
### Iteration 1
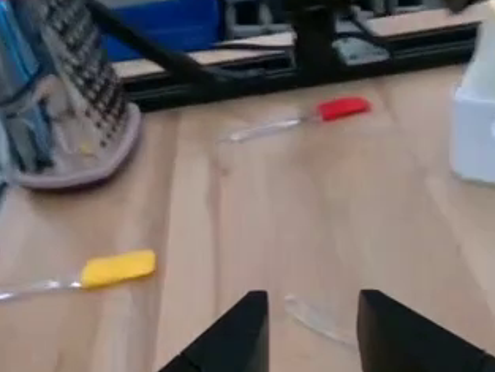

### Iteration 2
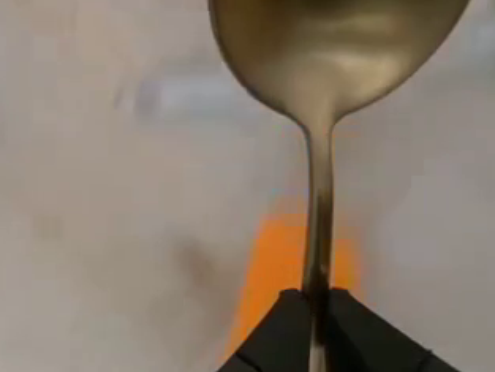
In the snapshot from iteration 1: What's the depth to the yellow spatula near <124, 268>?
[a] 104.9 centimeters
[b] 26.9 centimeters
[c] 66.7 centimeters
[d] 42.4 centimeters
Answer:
d
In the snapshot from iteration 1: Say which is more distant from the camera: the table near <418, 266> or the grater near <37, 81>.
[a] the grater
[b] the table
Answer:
a
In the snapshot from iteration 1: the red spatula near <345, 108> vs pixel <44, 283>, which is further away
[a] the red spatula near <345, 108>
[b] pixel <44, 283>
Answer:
a
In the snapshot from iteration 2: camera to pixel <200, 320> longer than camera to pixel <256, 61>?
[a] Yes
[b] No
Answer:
a
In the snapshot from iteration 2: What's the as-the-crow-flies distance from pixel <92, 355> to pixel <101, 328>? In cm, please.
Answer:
0.9 centimeters
